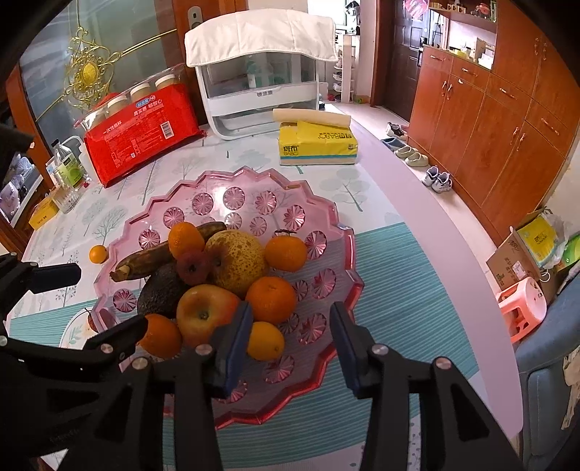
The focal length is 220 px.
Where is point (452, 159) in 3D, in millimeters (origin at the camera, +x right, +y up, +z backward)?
(1278, 708, -1294)

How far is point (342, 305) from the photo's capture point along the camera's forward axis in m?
0.112

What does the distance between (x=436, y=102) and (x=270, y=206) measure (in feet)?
6.247

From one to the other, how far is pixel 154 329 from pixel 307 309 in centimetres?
13.5

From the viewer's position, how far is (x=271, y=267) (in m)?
0.215

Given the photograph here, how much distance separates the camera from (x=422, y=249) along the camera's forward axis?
10.13 inches

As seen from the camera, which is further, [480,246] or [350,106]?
[350,106]

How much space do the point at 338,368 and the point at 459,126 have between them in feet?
5.984

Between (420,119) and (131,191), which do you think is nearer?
(131,191)

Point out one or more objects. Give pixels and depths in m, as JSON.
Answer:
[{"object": "small orange", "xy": [264, 341], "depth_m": 0.157}]

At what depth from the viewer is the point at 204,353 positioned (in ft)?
0.246

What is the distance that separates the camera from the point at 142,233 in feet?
0.758

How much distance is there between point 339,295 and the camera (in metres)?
0.171

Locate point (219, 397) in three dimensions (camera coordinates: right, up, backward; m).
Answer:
(-0.026, -0.054, -0.064)

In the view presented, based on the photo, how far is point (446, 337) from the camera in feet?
0.620

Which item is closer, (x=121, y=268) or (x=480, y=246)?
(x=121, y=268)

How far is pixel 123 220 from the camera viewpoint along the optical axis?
0.325 meters

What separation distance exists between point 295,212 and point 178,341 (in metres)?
0.175
